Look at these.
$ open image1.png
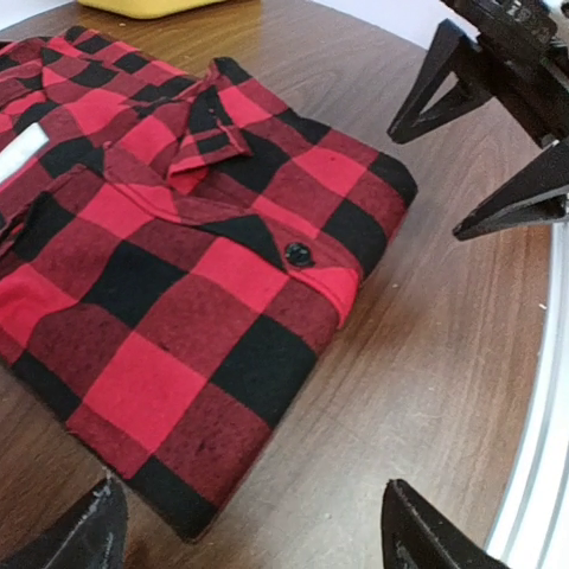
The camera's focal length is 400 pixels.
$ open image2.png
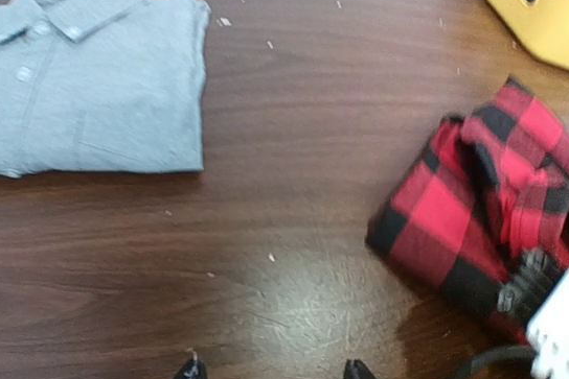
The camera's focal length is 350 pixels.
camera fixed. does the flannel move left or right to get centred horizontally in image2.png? Left.
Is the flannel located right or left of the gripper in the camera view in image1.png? Left.
